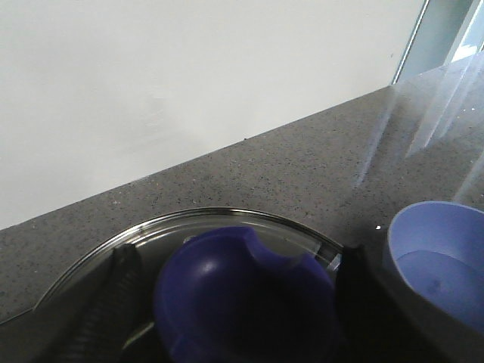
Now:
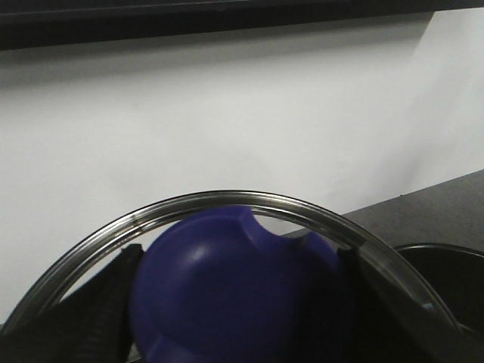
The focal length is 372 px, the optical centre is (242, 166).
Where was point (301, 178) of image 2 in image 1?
[96, 123]
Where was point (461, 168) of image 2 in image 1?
[310, 105]
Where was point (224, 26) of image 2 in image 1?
out of view
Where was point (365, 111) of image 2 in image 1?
[178, 28]
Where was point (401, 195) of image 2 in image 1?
[245, 139]
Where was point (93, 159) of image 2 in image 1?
out of view
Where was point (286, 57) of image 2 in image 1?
out of view
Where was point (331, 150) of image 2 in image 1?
[136, 82]
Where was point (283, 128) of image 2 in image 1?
[40, 45]
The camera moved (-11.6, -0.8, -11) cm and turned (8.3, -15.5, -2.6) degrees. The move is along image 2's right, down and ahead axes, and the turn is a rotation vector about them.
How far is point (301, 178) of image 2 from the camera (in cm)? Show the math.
Same point in image 1: (96, 123)
Lens distortion: small
Corrected for the turn = (96, 123) rotated by (-8.3, 15.5, 2.6) degrees = (205, 174)
Disparity in x = 205 − 301 = -96 px
Pixels from centre = 205 − 242 = -37 px
Depth = (focal length × move right − pixels from centre × move ahead) / disparity = (372 × (-11.6) − (-37) × (-11)) / (-96) = (-4315.2 − 407) / (-96) = -4722.2 / (-96) = 49.2 cm
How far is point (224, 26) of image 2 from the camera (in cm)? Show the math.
Same point in image 1: out of view, so can't triangulate
Depth by eye ≈ 28.5 cm
